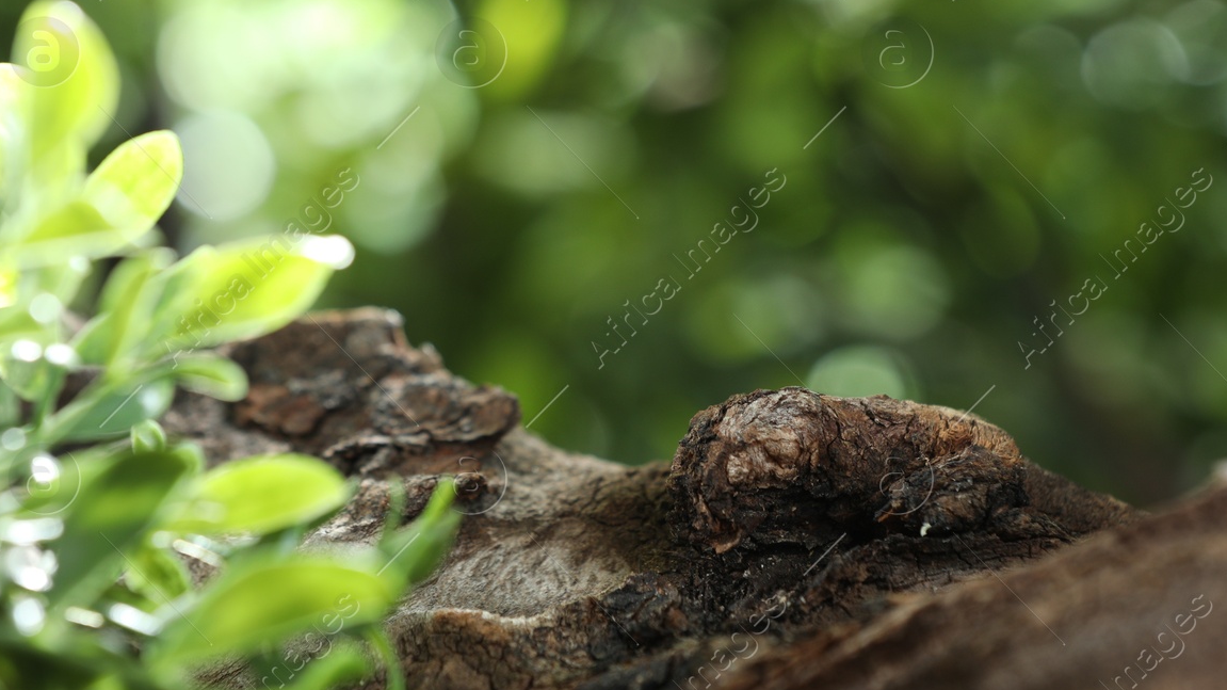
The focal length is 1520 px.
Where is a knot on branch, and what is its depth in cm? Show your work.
Position in the image: (838, 468)
Endpoints: (672, 472), (1026, 465)
Span in pixels = √((1026 - 672)² + (472 - 465)²) = 354 px
True span ≈ 4.5 cm
Distance from the camera = focal length × true span / span in pixels = 1520 × 4.5 / 354 = 19.3 cm
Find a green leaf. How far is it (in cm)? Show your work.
Position in the image: (272, 609)
Endpoints: (152, 644), (386, 583)
Span in pixels = √((386 - 152)² + (644 - 583)²) = 242 px
True span ≈ 2.1 cm
Distance from the camera = focal length × true span / span in pixels = 1520 × 2.1 / 242 = 13.2 cm
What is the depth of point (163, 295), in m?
0.154
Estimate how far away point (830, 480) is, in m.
0.192
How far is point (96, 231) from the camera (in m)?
0.143
